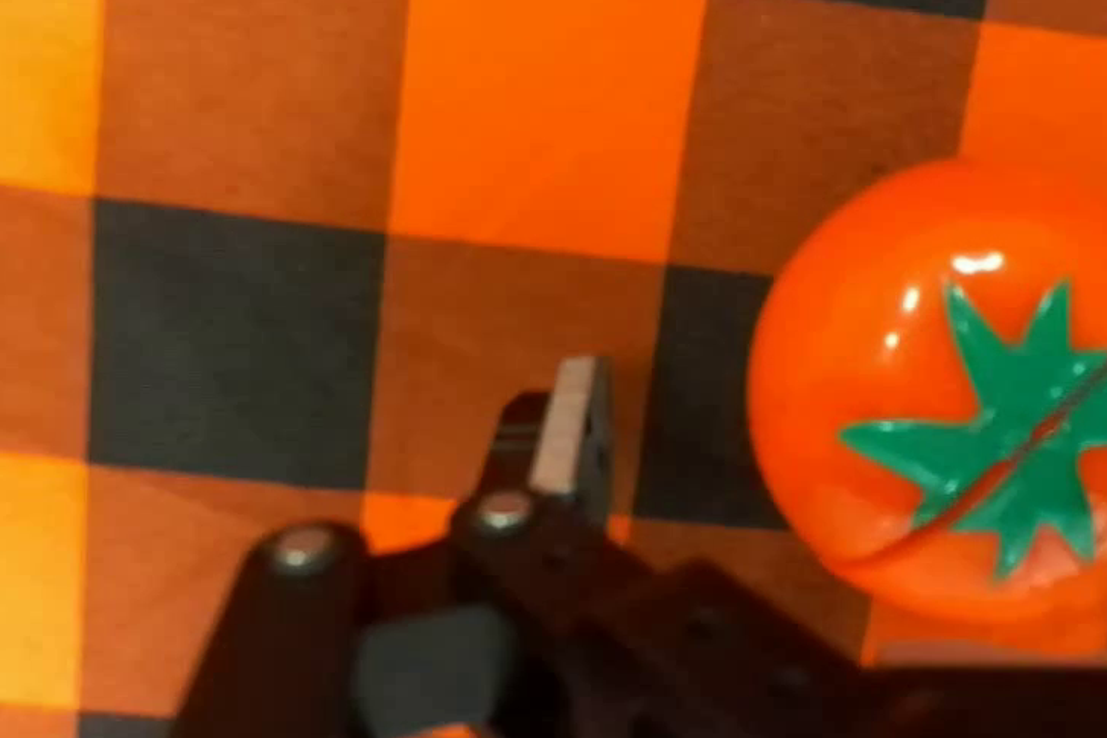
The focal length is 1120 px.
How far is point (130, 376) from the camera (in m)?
0.166
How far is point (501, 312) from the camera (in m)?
0.165
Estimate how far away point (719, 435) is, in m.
0.173
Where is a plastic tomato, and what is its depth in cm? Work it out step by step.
Pixel: (987, 359)
Opposite edges: (886, 600), (1070, 187)
Size in the image = √((1070 − 886)² + (600 − 187)²) = 452 px
Physical size ≈ 5.5 cm
Depth = focal length × physical size / size in the image = 1120 × 5.5 / 452 = 13.6 cm
